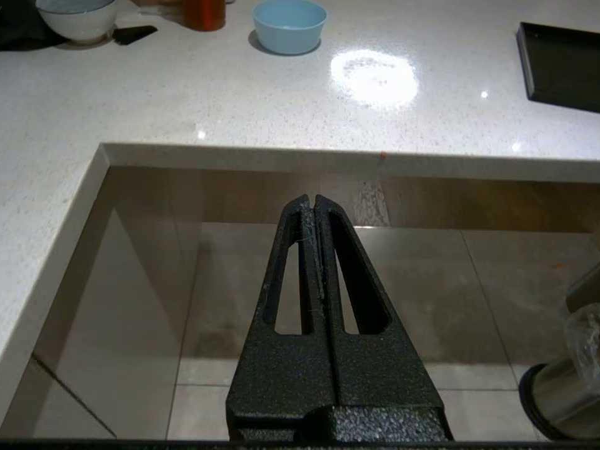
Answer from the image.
**What's the depth to point <29, 144>? A rough figure will do.**
Approximately 46 cm.

**camera to point <48, 315> distance pls
A rough figure will do.**
Approximately 40 cm.

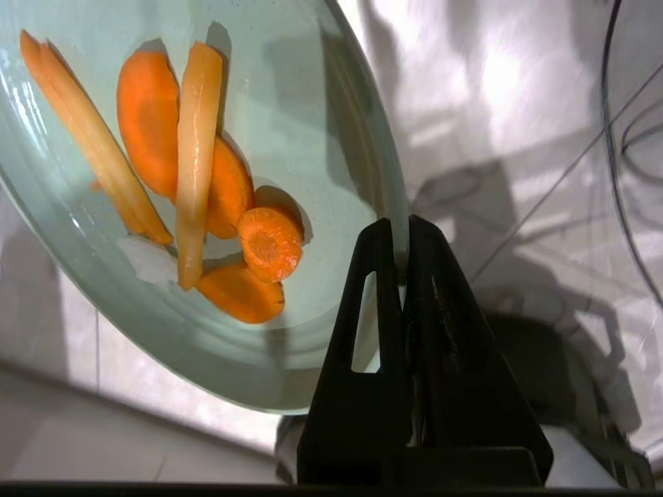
**What's the depth to point <262, 311>? A rough figure will do.**
Approximately 17 cm.

**camera to point <577, 324> distance pls
A rough figure will do.**
Approximately 72 cm.

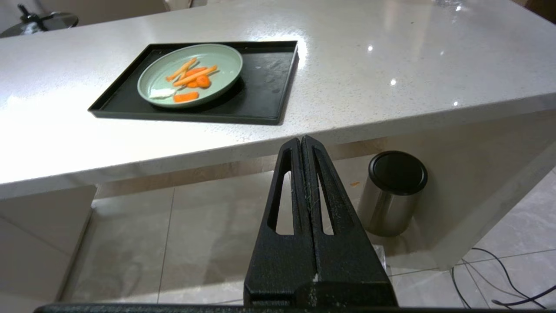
**What's the depth to point <439, 208>? A rough figure will do.**
Approximately 103 cm.

**camera to point <471, 238> distance pls
A rough figure will do.**
Approximately 88 cm.

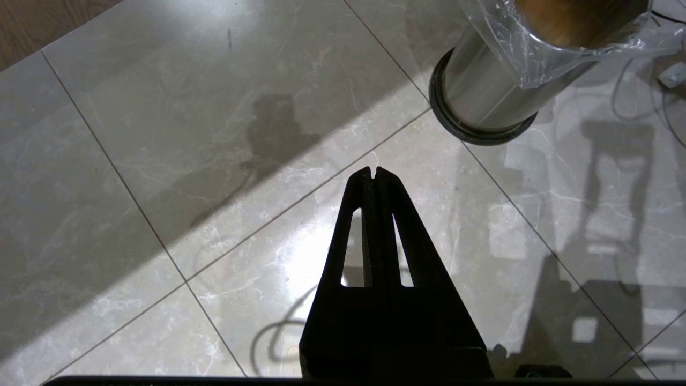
**What's the depth to point <623, 236>? A rough figure will do.**
Approximately 70 cm.

**camera to point <69, 330> distance pls
A rough figure will do.**
Approximately 66 cm.

